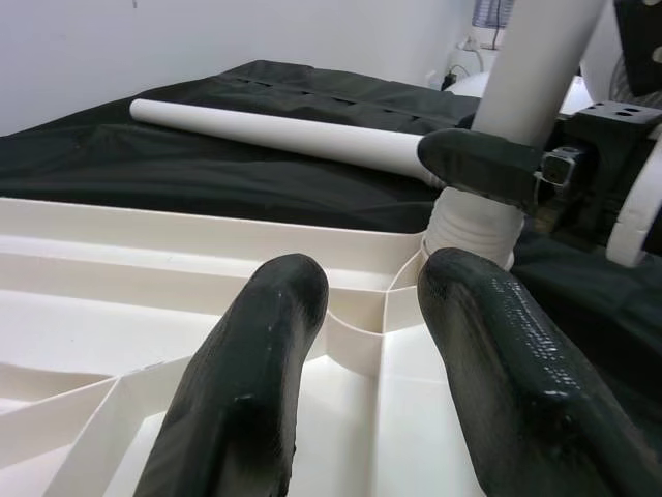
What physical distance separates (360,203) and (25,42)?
0.354m

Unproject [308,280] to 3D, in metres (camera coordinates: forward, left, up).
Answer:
(0.086, 0.006, -0.007)

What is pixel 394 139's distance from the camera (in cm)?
34.7

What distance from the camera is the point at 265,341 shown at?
0.063m

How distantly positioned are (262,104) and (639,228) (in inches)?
16.03

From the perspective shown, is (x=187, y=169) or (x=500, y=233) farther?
(x=187, y=169)

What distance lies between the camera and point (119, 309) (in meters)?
0.224

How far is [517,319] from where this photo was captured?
0.064 meters

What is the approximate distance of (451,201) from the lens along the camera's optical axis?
214 millimetres

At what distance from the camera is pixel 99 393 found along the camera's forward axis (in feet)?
0.491

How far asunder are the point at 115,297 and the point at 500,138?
8.21 inches

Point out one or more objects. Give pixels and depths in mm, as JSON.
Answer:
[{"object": "held leg", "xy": [528, 83], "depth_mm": 173}]

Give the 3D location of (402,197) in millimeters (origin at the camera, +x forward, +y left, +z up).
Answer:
(330, -51, 37)

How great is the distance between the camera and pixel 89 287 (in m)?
0.226

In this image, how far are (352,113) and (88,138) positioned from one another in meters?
0.271

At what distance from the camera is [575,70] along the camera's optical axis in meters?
0.170

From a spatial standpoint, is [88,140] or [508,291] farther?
[88,140]

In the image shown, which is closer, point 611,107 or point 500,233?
point 611,107
